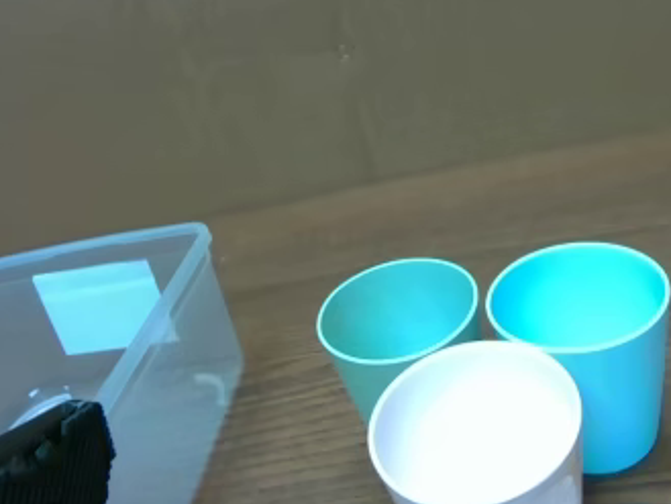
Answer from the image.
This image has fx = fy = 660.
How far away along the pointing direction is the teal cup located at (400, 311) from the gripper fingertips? Roughly 21.2 cm
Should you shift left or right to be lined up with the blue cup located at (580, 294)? Right
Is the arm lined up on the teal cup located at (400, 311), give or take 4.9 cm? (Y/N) N
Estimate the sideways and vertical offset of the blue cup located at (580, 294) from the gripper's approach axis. 7.9 cm to the right, 10.4 cm down
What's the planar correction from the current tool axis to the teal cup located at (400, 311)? 0.8 cm to the left, 12.2 cm down
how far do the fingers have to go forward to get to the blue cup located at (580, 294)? Roughly 20.0 cm
